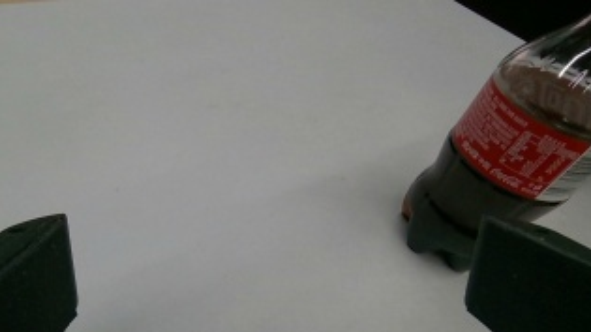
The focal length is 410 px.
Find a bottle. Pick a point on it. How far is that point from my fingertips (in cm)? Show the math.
Where the fingertips would meet: pixel (278, 252), depth ≈ 11.4 cm
Bottle: pixel (524, 152), depth ≈ 18.6 cm
Forward = object depth - fingertip depth = 18.6 - 11.4 = 7.2 cm
Right of the fingertips ≈ 11.9 cm
Down from the fingertips ≈ -4.1 cm
Distance = sqrt(forward^2 + right^2 + down^2) = sqrt(7.2^2 + 11.9^2 + (-4.1)^2) = 14.5 cm
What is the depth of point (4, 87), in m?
0.262
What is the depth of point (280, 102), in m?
0.303
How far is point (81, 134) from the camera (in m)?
0.248
